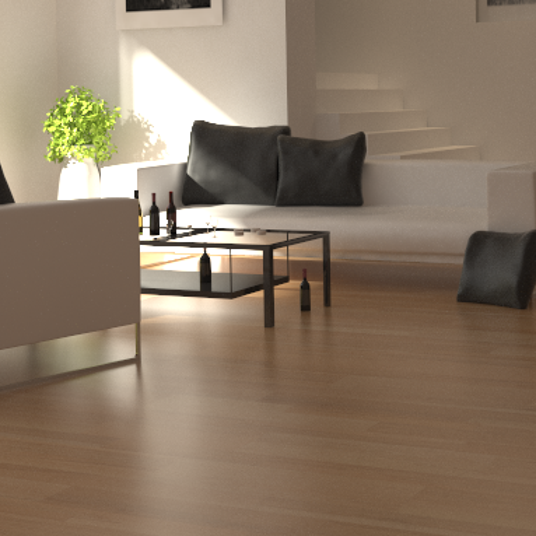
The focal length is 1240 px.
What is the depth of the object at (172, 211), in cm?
703.8
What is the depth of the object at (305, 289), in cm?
690.7
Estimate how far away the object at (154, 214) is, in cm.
697.4
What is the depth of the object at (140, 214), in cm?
701.2
